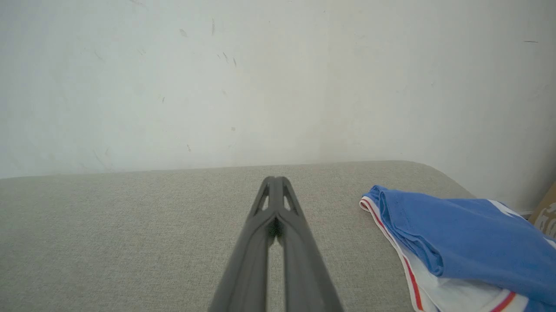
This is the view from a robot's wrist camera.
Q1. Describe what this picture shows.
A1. A dark two-fingered gripper reaches over a speckled grey-beige surface in front of a scuffed white wall, with blue and white fabric with red stripes lying on the right.

Q2. For this photo, is the spot at pixel 85,247 or the spot located at 460,243 closer to the camera? Reply in plain English.
A2. The spot located at 460,243, I think.

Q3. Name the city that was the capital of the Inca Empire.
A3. Cusco, in present-day Peru, was the capital of the Inca Empire.

Q4. Could you work out the distance between the spot at pixel 444,82 and the spot located at 460,243 (cm)? Roughly is fine. Reply in plain English.
A4. They're about 41 cm apart.

Q5. What's the distance between the spot at pixel 374,181 and the spot at pixel 314,167 (cm)? Roughly is fine. Reply in plain English.
A5. 11 cm or so.

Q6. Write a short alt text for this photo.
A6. A robot gripper points across a plain grey-beige surface toward a white wall, with folded blue and white fabric at the right.

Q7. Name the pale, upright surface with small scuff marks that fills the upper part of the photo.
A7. A white wall

